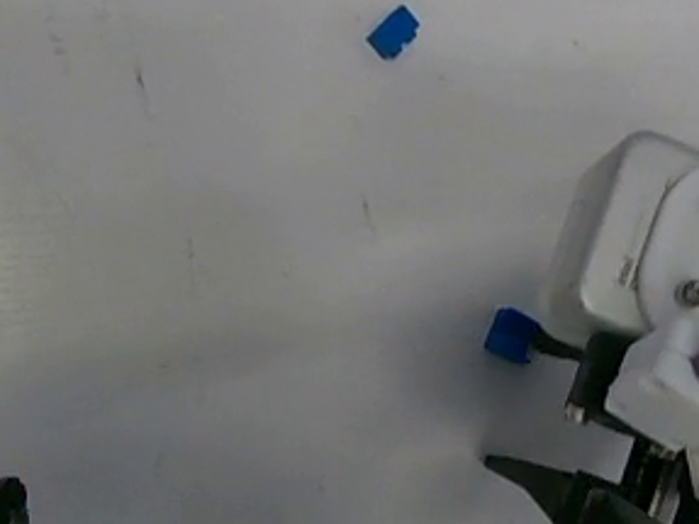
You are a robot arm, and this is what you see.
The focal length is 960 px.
Now determine: point column 91, row 427 or point column 405, row 115, which is farther from the camera? -> Point column 405, row 115.
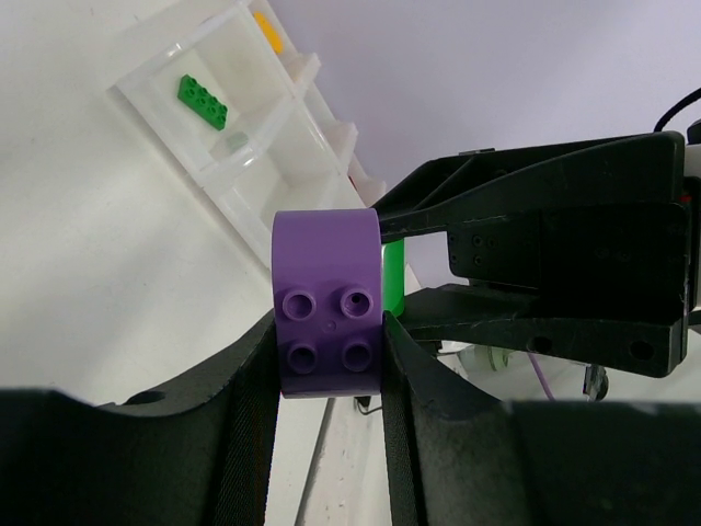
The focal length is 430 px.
Now determine: point column 124, row 340 or point column 679, row 321, which is farther from the camera? -> Point column 124, row 340.
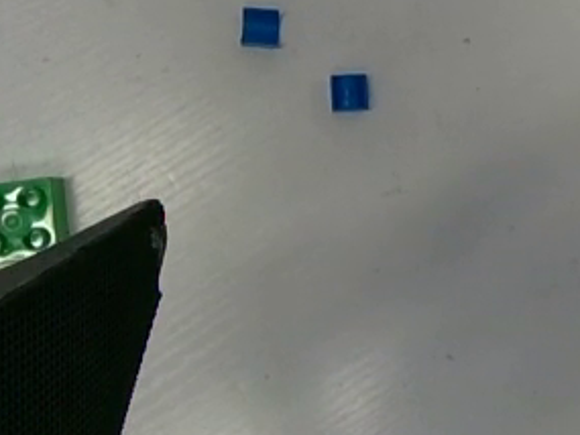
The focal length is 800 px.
Now determine: point column 92, row 267 or point column 176, row 1, which is farther from the camera? -> Point column 176, row 1.
